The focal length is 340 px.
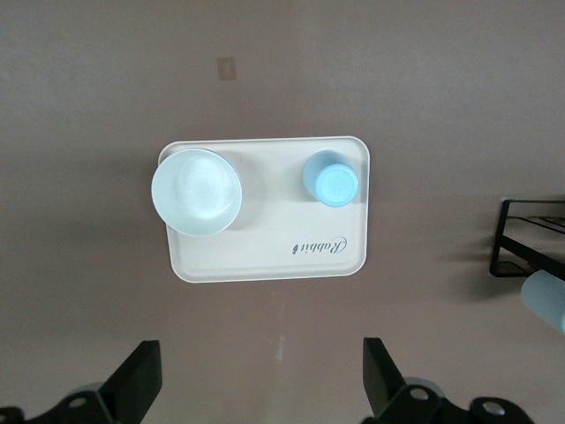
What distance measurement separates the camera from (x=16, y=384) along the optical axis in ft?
1.94

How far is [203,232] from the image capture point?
478 mm

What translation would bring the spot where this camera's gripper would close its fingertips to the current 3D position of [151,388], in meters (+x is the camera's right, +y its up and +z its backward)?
(-0.045, -0.009, 0.024)

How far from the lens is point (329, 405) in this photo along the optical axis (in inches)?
25.06

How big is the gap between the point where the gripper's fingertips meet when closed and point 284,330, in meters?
0.44

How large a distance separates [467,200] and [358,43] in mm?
290

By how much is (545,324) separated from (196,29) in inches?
29.54

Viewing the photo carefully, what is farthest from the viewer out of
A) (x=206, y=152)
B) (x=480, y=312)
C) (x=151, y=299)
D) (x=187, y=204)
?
(x=480, y=312)

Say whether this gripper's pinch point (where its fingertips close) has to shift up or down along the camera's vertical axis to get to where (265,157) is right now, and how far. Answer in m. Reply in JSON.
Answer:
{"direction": "up", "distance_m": 0.147}

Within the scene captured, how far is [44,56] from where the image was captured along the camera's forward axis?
452 mm

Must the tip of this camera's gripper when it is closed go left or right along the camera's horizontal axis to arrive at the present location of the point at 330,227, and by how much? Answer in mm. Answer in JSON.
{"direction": "right", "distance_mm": 81}

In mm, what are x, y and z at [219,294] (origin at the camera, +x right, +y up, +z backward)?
(-108, -129, -561)

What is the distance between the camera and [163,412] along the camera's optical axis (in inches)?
24.50

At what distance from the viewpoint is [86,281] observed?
21.42 inches

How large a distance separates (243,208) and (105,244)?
0.729 feet

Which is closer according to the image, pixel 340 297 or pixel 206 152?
pixel 206 152

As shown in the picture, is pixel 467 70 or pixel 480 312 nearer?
pixel 467 70

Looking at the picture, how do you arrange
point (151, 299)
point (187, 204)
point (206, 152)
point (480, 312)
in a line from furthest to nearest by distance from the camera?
point (480, 312)
point (151, 299)
point (187, 204)
point (206, 152)

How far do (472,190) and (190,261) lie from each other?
0.46 metres

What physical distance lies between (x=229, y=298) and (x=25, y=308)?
1.092 ft

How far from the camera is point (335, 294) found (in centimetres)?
57.2

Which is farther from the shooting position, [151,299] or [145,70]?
[151,299]

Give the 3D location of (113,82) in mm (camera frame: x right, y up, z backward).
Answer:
(-235, 183, -465)

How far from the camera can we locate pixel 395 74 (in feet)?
1.57

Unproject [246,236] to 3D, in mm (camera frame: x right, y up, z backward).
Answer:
(-60, -32, -535)

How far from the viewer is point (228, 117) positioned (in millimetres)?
485

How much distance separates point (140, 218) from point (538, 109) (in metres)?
0.62
